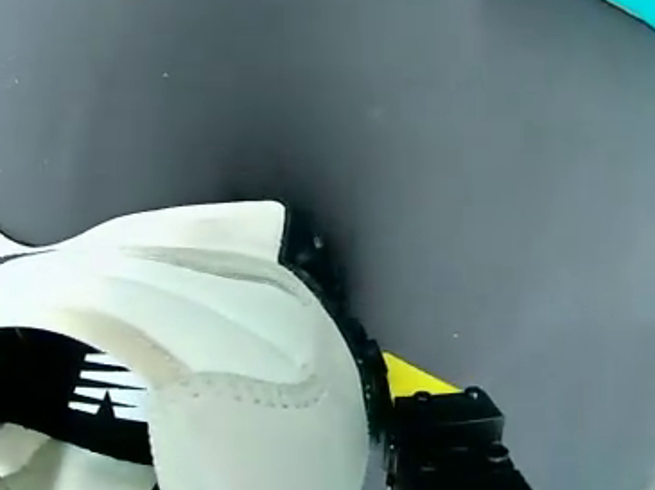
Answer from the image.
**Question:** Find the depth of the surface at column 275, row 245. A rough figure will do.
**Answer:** Approx. 0.12 m.

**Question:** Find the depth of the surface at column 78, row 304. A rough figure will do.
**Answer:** Approx. 0.08 m.

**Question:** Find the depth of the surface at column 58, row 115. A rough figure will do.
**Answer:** Approx. 0.12 m.

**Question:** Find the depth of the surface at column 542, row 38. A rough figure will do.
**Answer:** Approx. 0.14 m.

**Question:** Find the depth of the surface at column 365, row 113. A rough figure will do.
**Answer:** Approx. 0.14 m.

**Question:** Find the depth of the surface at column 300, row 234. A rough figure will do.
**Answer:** Approx. 0.14 m.

